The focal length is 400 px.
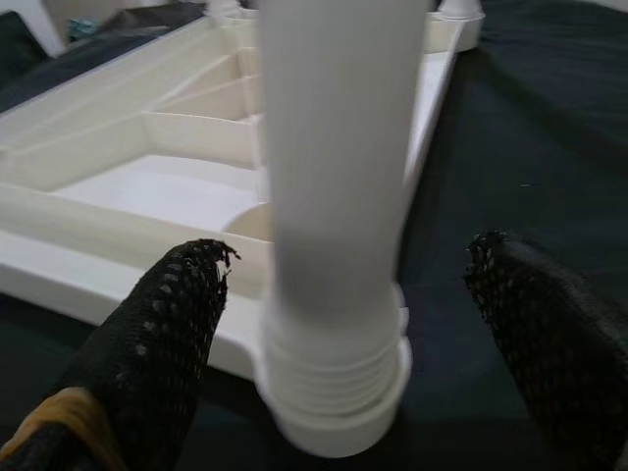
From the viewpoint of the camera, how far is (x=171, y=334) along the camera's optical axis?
6.8cm

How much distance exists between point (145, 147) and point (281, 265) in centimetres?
22.0

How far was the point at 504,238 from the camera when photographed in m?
0.086

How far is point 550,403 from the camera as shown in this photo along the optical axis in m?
0.067

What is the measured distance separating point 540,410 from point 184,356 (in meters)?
0.064

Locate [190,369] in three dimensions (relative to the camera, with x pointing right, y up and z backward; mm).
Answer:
(-22, -25, -73)

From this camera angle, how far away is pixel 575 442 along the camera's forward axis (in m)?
0.063

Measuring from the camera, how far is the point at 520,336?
0.076 metres

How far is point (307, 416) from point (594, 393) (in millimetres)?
63

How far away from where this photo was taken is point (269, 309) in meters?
0.095

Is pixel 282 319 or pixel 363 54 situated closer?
pixel 363 54

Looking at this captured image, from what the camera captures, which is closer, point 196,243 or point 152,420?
point 152,420

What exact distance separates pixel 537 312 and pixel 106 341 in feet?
0.244

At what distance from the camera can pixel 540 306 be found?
0.235 feet

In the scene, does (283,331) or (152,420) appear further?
(283,331)

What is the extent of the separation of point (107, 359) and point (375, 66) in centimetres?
6.2

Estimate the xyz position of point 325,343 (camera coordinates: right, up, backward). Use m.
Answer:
(0.003, -0.027, -0.096)

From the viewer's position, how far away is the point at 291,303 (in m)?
0.094

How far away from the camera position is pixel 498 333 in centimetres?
8.3

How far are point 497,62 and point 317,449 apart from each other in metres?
0.430

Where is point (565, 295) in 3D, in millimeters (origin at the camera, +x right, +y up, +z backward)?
(44, -11, -68)
